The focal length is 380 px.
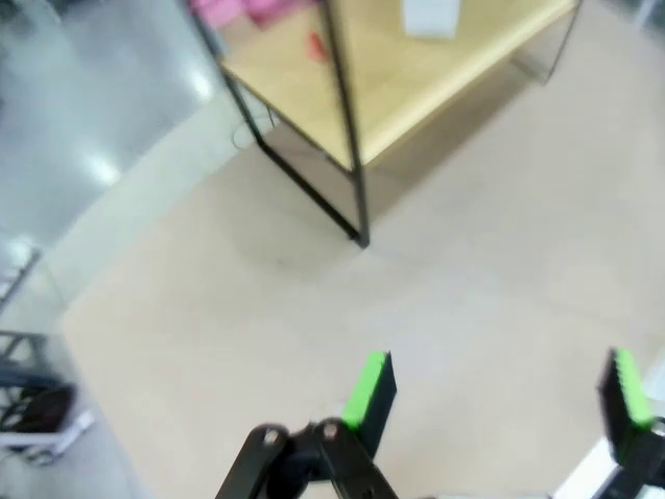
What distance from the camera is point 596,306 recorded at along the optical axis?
438 millimetres

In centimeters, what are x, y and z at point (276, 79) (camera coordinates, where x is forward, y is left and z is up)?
(32.8, 5.3, 15.9)

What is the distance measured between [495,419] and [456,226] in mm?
261

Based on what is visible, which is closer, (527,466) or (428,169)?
(527,466)

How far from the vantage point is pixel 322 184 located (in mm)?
481

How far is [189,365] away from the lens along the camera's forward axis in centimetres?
36.2

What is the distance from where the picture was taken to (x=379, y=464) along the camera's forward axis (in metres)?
0.357

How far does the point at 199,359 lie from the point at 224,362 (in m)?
0.027

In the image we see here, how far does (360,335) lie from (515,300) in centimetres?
22.7

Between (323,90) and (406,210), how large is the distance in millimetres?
215

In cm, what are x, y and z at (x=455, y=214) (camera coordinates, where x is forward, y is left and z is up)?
(50.4, -17.1, 5.0)

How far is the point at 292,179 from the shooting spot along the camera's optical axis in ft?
1.554

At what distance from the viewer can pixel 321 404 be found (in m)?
0.373

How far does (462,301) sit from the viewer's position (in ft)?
1.495

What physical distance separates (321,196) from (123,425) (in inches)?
13.82

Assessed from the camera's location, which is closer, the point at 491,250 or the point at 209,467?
the point at 209,467

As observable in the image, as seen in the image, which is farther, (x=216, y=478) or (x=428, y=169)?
(x=428, y=169)

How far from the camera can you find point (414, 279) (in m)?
0.455

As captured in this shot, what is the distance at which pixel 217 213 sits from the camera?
1.433 feet

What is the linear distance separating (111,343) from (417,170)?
17.79 inches

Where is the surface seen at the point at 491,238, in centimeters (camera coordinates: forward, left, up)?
(50.1, -22.4, 1.7)
